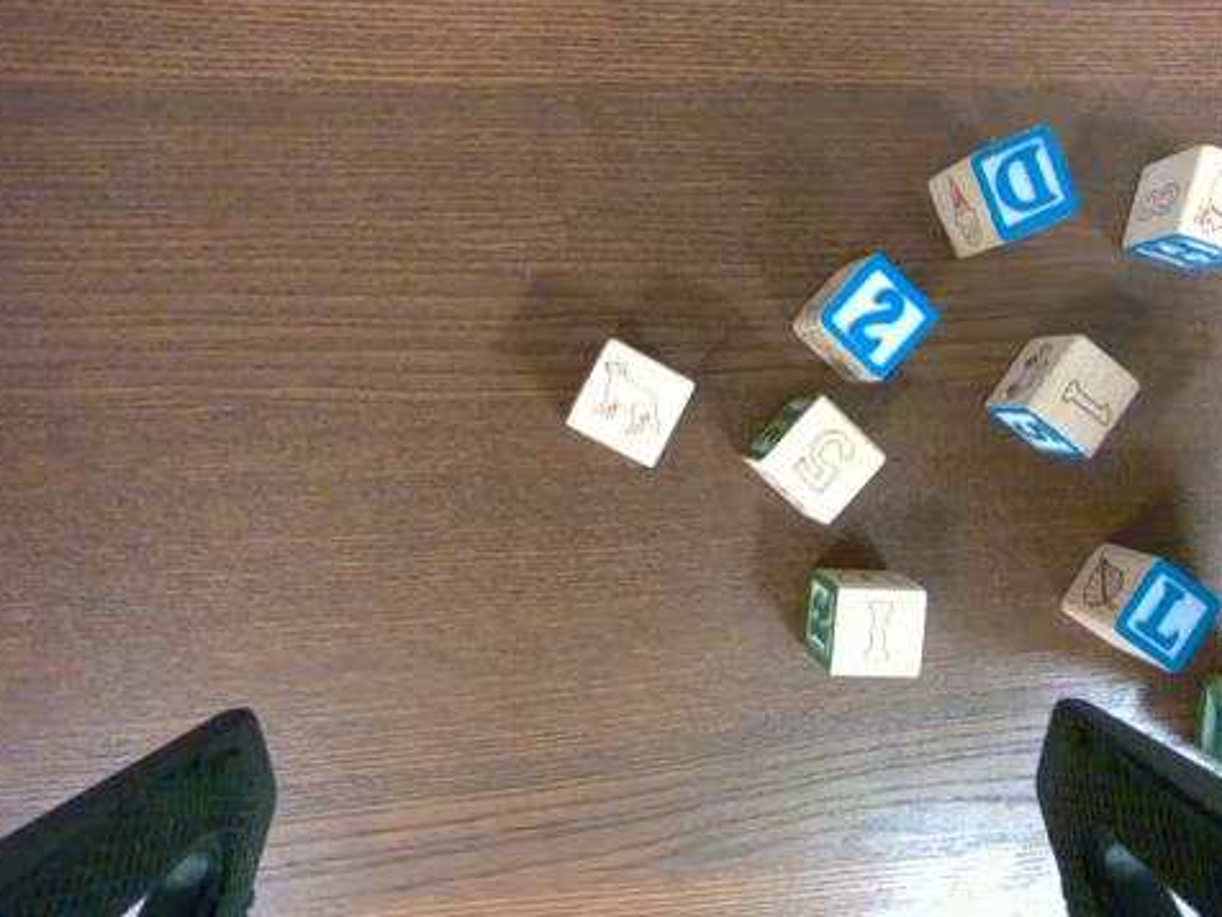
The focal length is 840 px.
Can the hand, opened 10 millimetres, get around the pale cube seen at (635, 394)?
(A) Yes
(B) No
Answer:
(B)
